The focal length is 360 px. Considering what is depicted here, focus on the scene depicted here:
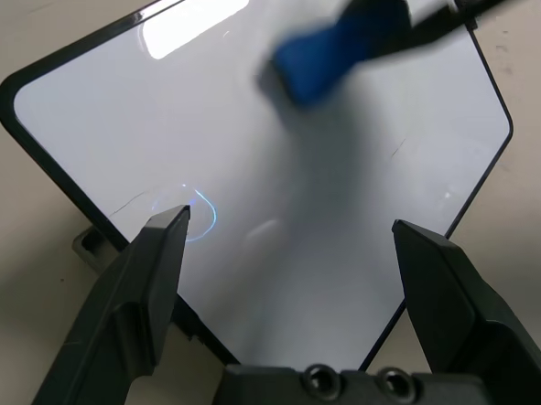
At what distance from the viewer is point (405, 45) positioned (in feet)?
0.607

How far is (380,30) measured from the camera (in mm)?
190

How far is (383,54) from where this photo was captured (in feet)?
0.633

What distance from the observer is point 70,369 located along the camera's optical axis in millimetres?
61

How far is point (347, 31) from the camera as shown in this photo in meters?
0.195

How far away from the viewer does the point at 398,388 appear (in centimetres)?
6.1

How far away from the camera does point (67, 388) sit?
0.191ft

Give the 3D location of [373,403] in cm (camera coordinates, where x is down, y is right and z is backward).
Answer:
(3.2, 1.6, -5.6)

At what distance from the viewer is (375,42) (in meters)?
0.192

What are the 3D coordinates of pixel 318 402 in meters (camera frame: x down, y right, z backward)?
(0.031, 0.007, -0.056)

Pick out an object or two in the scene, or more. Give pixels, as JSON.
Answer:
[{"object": "eraser", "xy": [330, 49]}]
